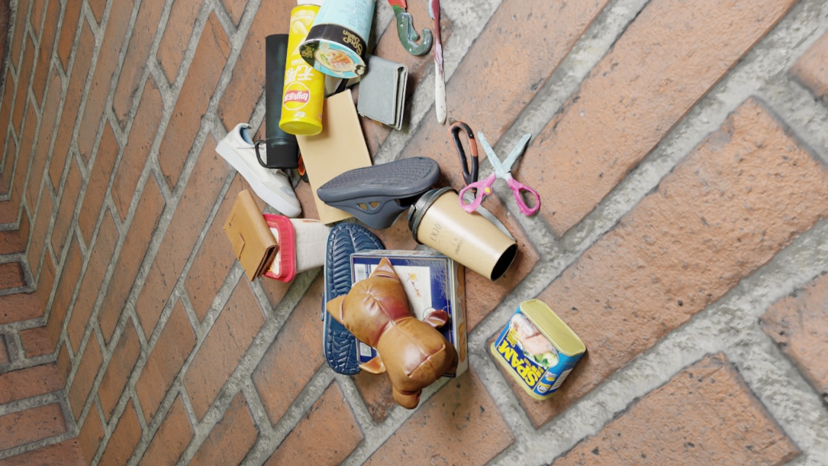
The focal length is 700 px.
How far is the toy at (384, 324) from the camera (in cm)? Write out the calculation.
Opposite edges: (352, 285), (439, 378)
True size across the view ≈ 18.2 cm
Size in pixels = √((439 - 352)² + (378 - 285)²) = 127 px
Distance from the camera = focal length · true size / size in pixels = 700 · 18.2 / 127 = 100.3 cm
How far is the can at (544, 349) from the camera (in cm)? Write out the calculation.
Opposite edges: (509, 320), (567, 377)
True size across the view ≈ 10.6 cm
Size in pixels = √((567 - 509)² + (377 - 320)²) = 81 px
Distance from the camera = focal length · true size / size in pixels = 700 · 10.6 / 81 = 91.6 cm
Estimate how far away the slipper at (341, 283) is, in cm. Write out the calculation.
Opposite edges: (359, 224), (332, 369)
True size across the view ≈ 24.9 cm
Size in pixels = √((359 - 332)² + (369 - 224)²) = 147 px
Distance from the camera = focal length · true size / size in pixels = 700 · 24.9 / 147 = 118.6 cm
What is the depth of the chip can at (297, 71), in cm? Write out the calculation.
Opposite edges: (306, 4), (300, 135)
True size across the view ≈ 22.2 cm
Size in pixels = √((306 - 300)² + (135 - 4)²) = 131 px
Distance from the camera = focal length · true size / size in pixels = 700 · 22.2 / 131 = 118.6 cm
